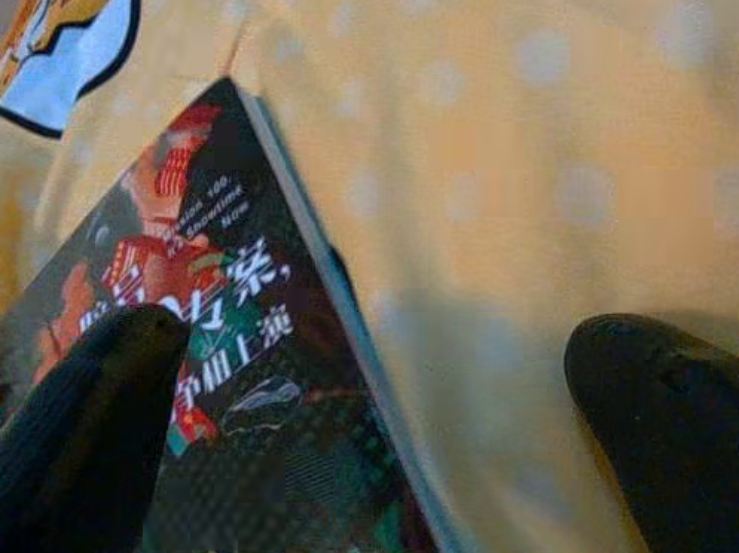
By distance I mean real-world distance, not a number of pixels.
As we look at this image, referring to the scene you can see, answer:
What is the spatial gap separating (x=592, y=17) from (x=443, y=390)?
7.5cm

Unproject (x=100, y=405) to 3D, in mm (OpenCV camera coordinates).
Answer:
(-31, 15, 67)

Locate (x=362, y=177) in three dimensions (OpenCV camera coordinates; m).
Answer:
(-0.002, -0.022, 0.135)

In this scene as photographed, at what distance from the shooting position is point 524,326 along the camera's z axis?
107 millimetres

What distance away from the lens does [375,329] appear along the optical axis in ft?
0.398

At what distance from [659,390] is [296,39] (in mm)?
137

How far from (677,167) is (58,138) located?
288 mm

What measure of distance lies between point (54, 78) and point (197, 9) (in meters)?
0.142

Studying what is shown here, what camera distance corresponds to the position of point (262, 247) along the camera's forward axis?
0.147m

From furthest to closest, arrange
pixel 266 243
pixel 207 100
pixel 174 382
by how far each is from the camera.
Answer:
pixel 207 100 > pixel 266 243 > pixel 174 382

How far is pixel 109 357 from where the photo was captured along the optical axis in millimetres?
74

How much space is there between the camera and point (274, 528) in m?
0.119

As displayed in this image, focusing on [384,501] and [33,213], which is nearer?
[384,501]

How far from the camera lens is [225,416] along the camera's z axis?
0.448 feet

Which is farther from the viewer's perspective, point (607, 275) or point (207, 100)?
point (207, 100)

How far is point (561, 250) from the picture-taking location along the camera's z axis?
10.7 centimetres

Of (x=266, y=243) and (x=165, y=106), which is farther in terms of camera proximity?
(x=165, y=106)

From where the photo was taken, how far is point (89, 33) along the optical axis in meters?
0.327

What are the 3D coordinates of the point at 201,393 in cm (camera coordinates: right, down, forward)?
(-4.1, 2.9, 14.4)

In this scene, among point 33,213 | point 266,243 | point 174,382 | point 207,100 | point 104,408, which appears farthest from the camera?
point 33,213

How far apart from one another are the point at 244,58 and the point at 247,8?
0.082 ft

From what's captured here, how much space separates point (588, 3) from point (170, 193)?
0.404 feet

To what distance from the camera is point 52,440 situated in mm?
60
